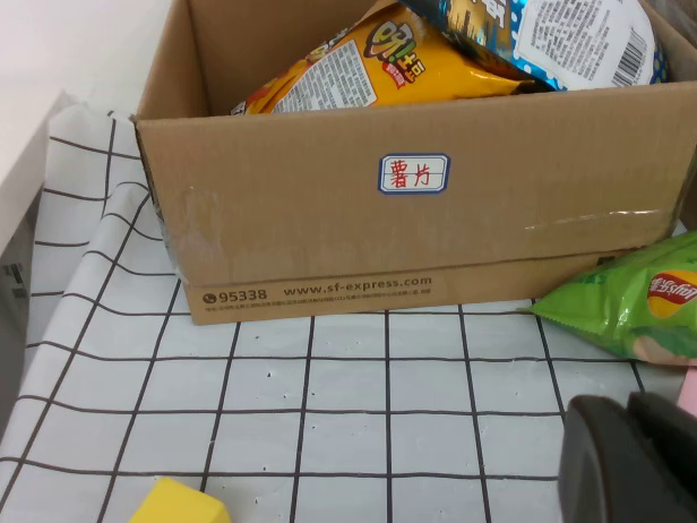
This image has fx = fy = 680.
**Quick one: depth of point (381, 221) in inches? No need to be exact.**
15 in

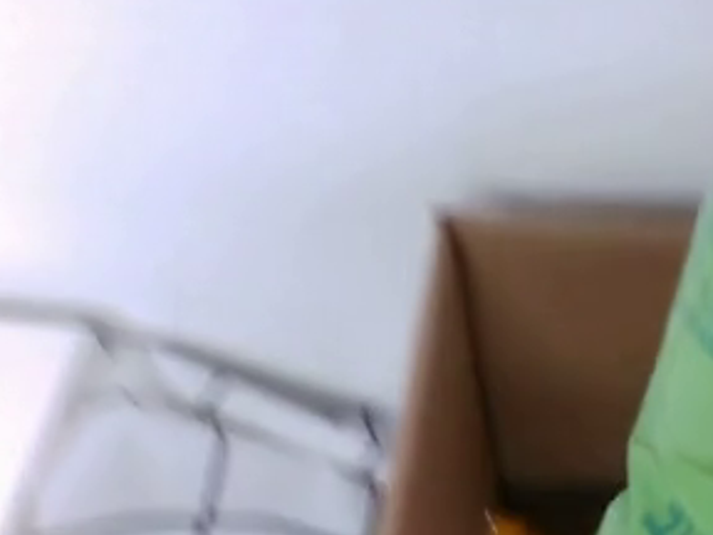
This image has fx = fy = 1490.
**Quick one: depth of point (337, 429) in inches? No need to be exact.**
18 in

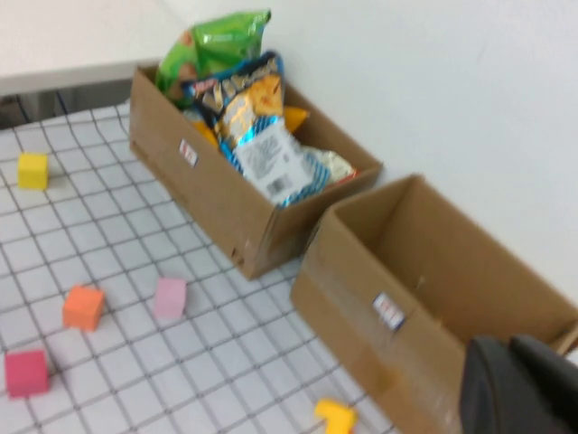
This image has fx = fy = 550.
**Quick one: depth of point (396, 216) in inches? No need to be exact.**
29 in

